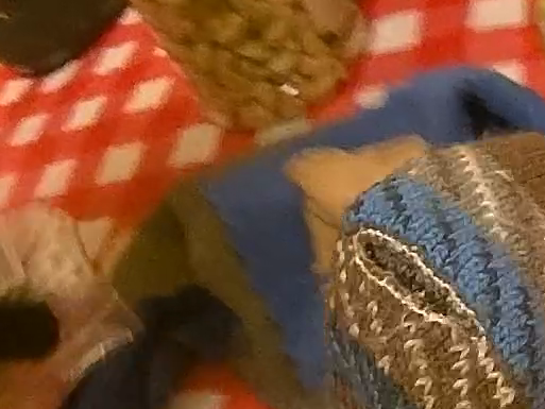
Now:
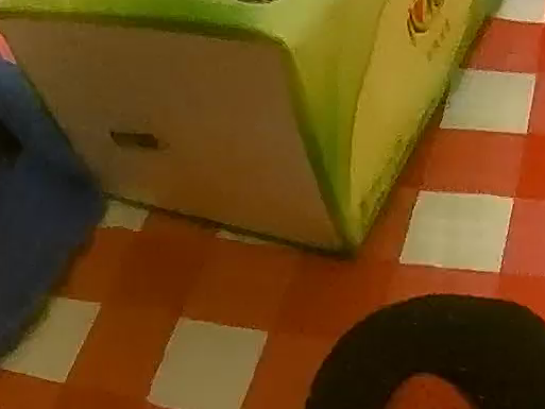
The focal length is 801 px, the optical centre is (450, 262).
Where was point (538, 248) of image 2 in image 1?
out of view
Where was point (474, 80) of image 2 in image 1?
out of view
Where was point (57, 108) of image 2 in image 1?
out of view
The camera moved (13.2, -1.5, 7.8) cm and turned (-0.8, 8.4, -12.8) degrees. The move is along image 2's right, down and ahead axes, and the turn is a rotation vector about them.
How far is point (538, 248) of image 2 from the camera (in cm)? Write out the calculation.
Match in image 1: out of view, so can't triangulate
Estimated depth ~ 21.4 cm
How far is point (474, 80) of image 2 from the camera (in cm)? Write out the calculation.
Match in image 1: out of view, so can't triangulate
Estimated depth ~ 25.8 cm
